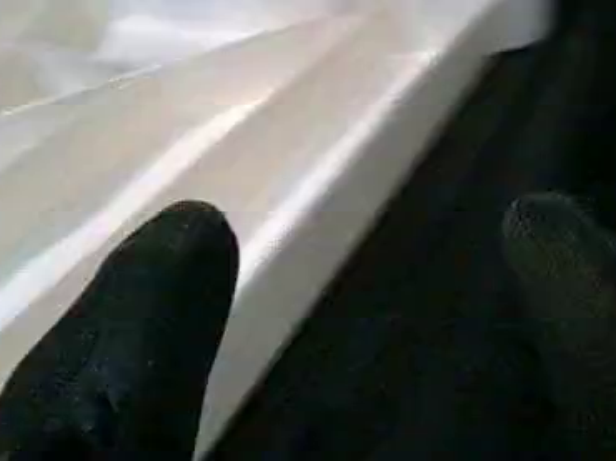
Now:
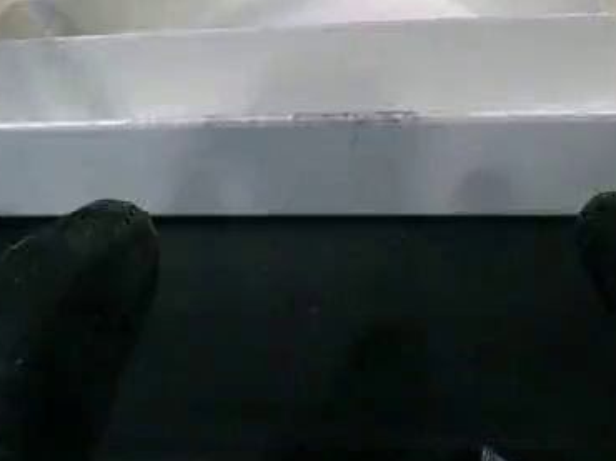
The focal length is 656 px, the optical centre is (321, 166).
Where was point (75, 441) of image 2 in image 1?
on the gripper
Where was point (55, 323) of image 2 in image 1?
on the gripper
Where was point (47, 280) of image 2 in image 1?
on the gripper
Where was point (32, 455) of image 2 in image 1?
on the gripper
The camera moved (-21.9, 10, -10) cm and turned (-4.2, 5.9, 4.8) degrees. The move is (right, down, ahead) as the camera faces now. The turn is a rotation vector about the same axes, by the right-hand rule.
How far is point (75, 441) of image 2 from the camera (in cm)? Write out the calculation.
In image 1: it moves with the camera, so can't triangulate
Depth ≈ 8.0 cm
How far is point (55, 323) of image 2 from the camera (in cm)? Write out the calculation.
In image 1: it moves with the camera, so can't triangulate
Depth ≈ 7.8 cm
